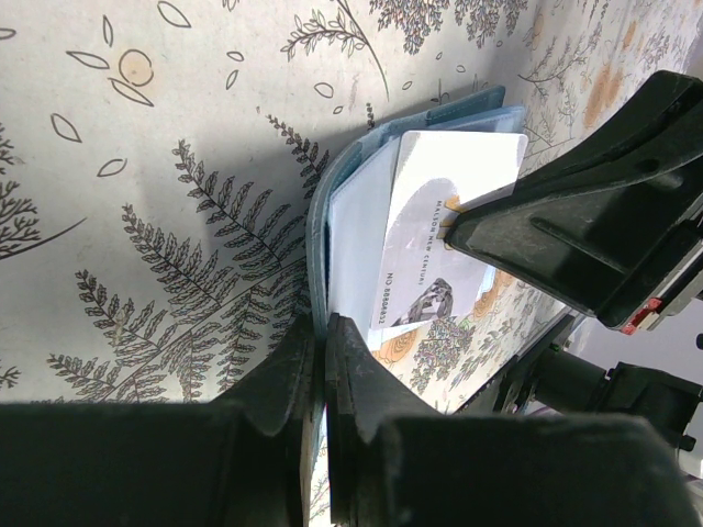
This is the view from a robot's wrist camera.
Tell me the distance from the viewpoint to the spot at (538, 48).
Around 24.8 cm.
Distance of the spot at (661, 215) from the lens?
It's roughly 19.2 cm from the lens.
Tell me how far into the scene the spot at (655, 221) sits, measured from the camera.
Looks like 19.4 cm.
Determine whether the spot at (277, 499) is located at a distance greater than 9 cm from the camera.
no
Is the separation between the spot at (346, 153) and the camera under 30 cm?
yes
